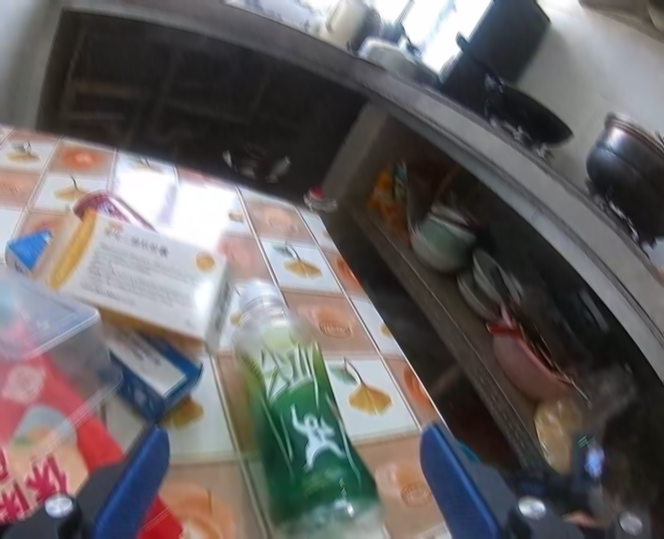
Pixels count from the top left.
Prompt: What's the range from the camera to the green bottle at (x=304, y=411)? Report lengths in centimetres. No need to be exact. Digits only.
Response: 23

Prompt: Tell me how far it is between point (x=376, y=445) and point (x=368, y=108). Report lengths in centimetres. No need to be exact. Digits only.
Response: 108

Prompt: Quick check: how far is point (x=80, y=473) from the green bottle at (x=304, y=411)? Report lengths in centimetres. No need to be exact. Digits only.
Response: 14

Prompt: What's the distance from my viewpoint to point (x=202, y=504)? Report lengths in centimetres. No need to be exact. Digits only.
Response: 20

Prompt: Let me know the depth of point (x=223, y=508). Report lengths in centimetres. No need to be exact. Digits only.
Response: 21

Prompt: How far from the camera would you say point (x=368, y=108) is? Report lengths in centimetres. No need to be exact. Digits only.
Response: 115

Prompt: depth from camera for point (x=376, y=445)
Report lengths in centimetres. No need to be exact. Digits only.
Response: 32

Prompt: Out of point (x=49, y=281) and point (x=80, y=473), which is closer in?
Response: point (x=80, y=473)

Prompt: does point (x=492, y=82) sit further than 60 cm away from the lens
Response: yes

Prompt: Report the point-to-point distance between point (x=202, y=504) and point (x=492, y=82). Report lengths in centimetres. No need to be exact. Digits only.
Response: 115

